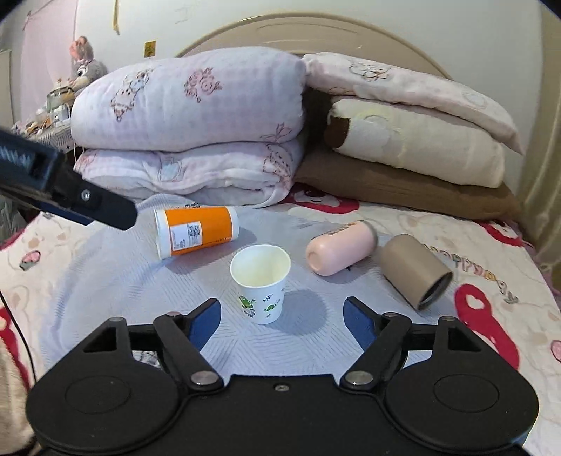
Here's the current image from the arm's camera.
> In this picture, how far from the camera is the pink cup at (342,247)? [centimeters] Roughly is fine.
Estimated at 37 cm.
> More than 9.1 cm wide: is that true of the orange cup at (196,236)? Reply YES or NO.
NO.
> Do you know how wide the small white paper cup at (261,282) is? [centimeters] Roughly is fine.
Probably around 6 cm.
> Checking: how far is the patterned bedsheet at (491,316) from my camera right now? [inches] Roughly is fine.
14 in or so.
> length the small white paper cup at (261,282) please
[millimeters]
I make the small white paper cup at (261,282) about 90 mm.
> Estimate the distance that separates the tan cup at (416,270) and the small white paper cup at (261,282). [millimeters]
209 mm or so.
